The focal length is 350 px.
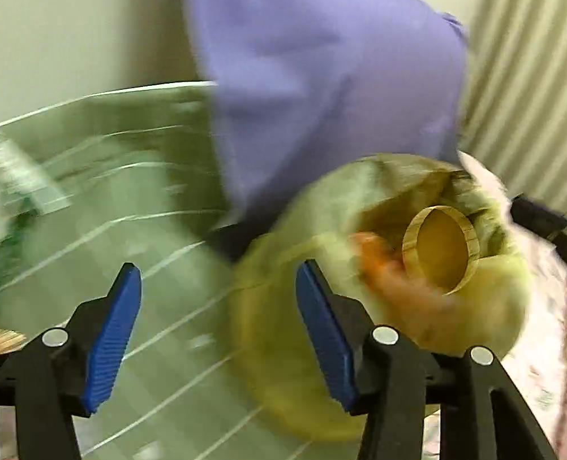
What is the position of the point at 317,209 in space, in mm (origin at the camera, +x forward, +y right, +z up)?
(252, 25, 15)

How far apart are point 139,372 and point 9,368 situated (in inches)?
7.98

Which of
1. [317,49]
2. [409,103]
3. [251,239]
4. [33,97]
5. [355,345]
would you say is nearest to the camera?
[355,345]

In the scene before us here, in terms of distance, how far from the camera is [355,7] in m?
0.323

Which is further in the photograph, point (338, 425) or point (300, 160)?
point (300, 160)

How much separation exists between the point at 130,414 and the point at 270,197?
0.752 feet

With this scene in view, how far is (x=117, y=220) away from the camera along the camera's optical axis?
0.257 meters

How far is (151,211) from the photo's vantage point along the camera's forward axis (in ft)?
1.021

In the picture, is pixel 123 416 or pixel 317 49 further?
pixel 317 49

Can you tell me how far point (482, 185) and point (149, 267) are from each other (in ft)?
4.300

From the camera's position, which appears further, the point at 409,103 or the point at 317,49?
the point at 409,103

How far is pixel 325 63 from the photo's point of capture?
1.007ft

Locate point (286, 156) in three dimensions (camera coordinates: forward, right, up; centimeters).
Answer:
(32.4, 0.3, 6.9)

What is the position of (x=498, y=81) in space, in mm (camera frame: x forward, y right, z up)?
(1562, 1258, 761)

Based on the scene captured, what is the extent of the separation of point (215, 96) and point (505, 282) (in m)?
0.288

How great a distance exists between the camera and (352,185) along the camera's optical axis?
276 millimetres

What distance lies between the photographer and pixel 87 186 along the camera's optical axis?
25.7 cm

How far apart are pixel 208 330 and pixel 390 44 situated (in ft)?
1.275

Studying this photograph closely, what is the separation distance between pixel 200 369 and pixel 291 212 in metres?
0.146

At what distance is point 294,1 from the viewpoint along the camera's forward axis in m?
0.275

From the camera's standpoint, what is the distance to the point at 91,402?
0.200ft

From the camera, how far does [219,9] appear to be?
0.246 m

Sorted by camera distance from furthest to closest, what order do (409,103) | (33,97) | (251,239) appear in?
(409,103) > (251,239) > (33,97)
